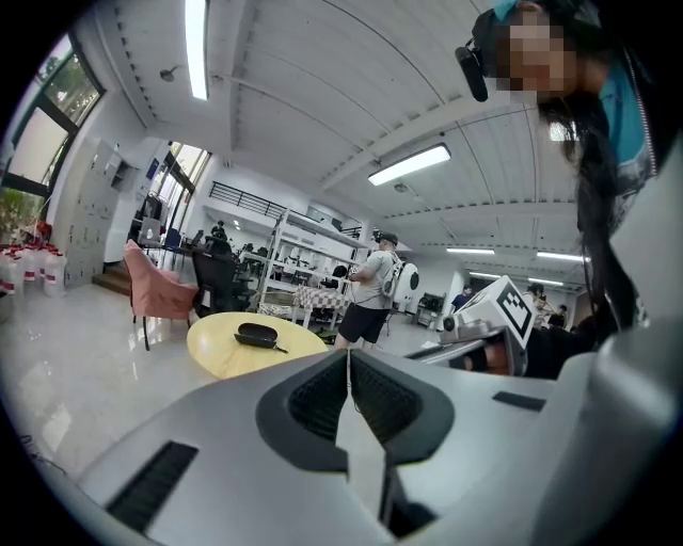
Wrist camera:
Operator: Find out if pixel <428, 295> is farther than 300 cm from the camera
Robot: yes
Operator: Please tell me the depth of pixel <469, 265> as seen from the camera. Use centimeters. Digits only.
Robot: 521.7
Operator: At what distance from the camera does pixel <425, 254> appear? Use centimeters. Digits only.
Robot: 579.7
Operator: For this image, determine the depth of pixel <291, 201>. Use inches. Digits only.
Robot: 292.8
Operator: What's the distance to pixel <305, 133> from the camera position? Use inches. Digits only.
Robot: 72.9
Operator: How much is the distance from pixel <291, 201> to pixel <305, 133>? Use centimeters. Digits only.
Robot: 615.2
